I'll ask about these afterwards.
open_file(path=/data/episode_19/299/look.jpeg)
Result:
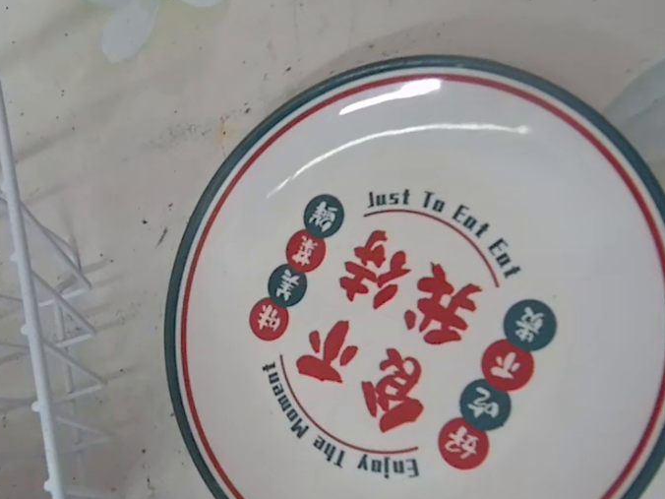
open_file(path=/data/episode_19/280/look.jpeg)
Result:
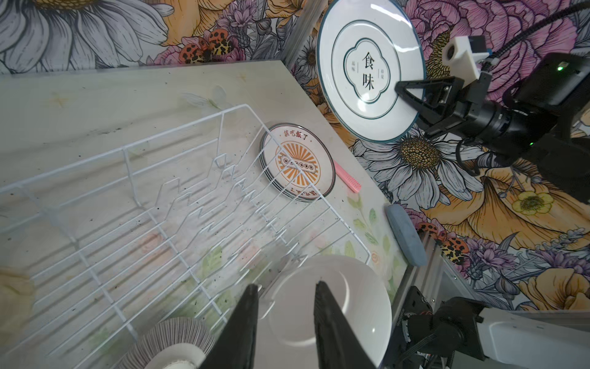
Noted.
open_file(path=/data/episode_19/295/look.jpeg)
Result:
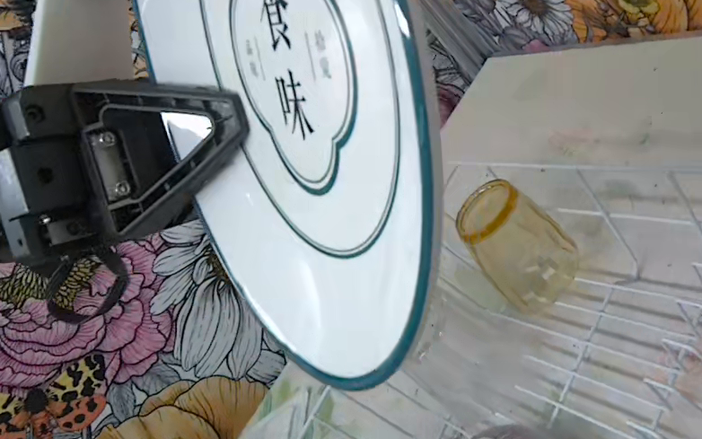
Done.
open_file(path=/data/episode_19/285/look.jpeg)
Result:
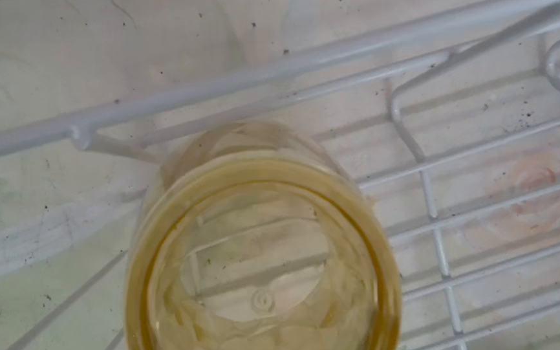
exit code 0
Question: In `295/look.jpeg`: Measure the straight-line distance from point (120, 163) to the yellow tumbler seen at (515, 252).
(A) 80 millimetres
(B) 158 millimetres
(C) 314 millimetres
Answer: C

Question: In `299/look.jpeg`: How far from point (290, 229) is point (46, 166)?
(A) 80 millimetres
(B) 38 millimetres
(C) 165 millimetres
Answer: C

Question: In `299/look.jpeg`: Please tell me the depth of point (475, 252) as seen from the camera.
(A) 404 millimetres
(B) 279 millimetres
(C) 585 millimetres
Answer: B

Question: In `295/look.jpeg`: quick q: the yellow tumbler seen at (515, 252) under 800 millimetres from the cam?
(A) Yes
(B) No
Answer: A

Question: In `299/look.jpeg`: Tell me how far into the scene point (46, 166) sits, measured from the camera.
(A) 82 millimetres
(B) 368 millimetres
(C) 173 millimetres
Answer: B

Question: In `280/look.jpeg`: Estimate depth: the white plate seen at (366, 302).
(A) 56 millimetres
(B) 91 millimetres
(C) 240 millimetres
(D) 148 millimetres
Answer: C

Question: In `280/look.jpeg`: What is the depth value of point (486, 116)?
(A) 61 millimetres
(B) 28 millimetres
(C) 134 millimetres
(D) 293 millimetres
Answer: D

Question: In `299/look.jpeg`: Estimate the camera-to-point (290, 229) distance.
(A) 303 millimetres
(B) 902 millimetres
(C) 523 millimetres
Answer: A

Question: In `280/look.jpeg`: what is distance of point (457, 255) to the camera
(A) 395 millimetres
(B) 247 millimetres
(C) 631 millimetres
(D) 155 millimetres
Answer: C

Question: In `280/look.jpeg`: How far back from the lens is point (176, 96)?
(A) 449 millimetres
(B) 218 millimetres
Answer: A

